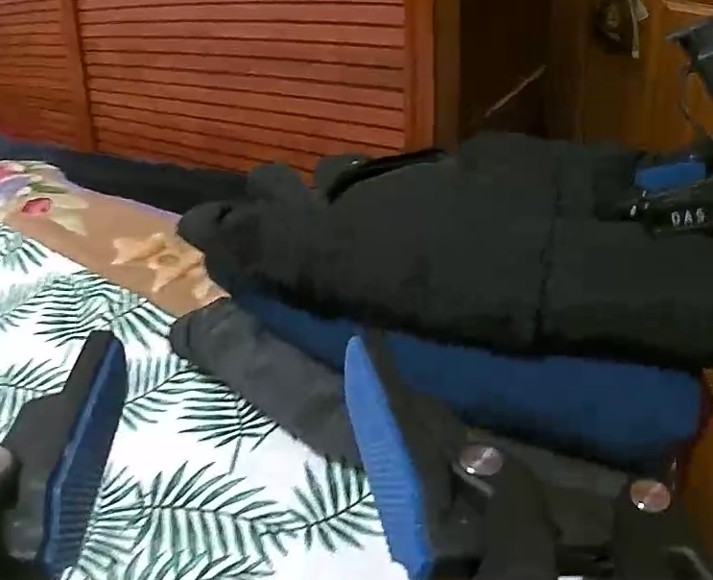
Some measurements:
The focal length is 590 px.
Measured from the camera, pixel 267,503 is 385 millimeters away.
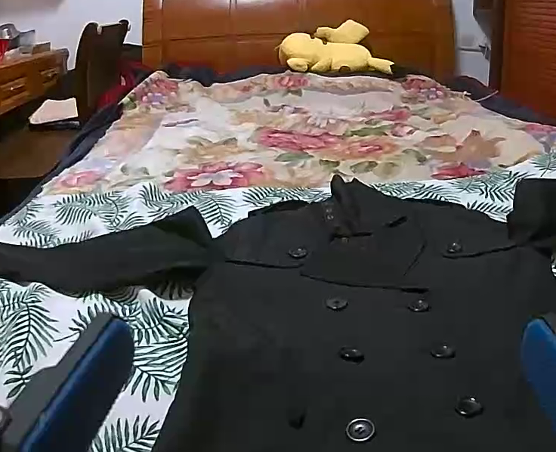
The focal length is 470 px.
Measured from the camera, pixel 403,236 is 675 millimeters away.
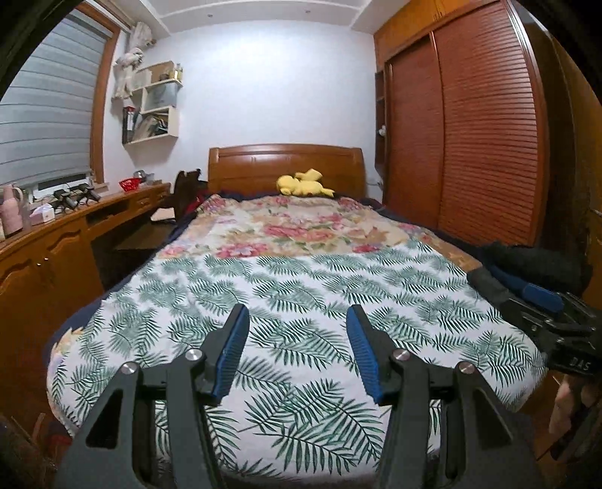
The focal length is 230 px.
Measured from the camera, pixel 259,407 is 286 millimeters away.
